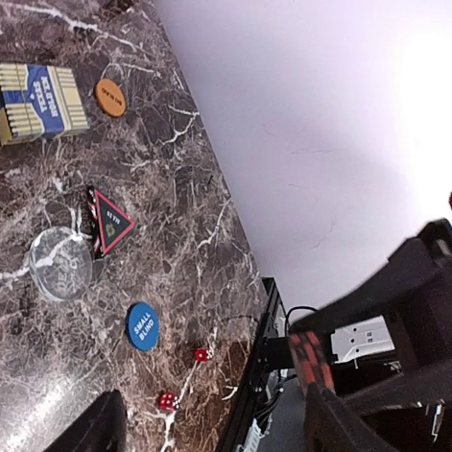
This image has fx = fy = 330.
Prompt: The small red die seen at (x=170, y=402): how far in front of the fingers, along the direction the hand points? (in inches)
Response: It's 5.8 inches.

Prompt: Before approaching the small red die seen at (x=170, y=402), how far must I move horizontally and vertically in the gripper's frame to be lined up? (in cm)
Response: Shift 4.2 centimeters left and 19.9 centimeters down.

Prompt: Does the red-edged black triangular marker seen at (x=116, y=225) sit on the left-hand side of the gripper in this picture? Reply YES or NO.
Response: YES

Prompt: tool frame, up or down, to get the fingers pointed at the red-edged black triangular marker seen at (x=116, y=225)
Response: It's down.

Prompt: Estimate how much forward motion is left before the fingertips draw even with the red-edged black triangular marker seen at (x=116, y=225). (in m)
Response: 0.222 meters.

